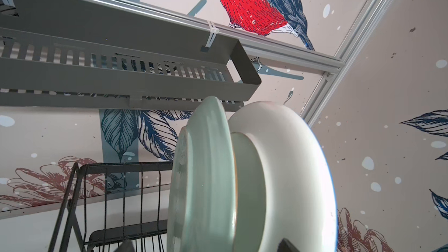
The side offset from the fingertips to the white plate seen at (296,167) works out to 2.4 in to the right.
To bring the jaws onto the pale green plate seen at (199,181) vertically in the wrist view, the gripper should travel 0.6 in up.
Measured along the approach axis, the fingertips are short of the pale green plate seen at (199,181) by 1.3 in.
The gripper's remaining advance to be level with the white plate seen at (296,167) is 1.5 in.
